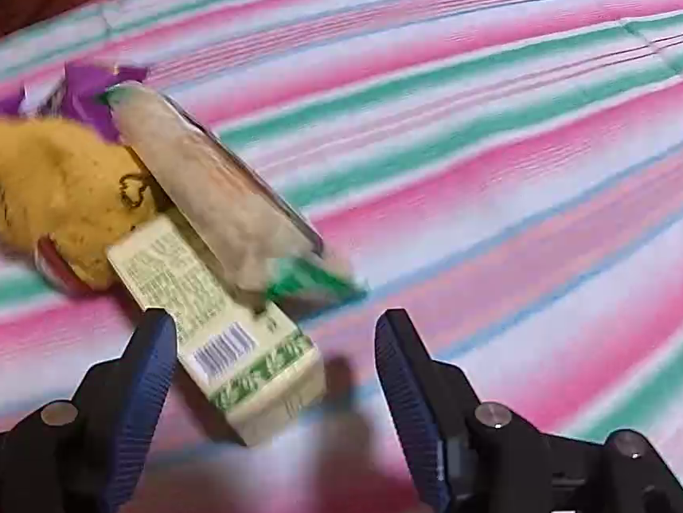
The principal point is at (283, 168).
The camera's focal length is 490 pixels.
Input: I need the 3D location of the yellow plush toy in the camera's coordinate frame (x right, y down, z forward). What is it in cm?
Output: [-7.1, -0.2, 14.8]
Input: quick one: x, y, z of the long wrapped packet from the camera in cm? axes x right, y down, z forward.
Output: [-1.6, 0.0, 14.1]
